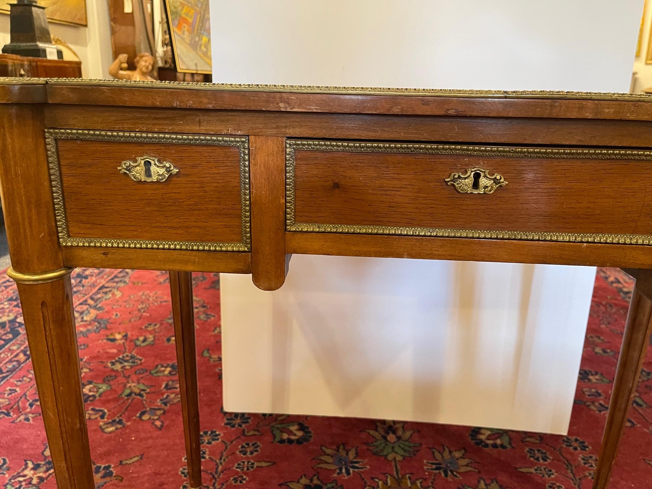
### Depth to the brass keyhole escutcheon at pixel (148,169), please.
75.4cm.

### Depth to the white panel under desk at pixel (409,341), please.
134.3cm.

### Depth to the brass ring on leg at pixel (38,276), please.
77.0cm.

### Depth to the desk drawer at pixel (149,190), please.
76.2cm.

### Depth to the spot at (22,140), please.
73.5cm.

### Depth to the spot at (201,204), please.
76.4cm.

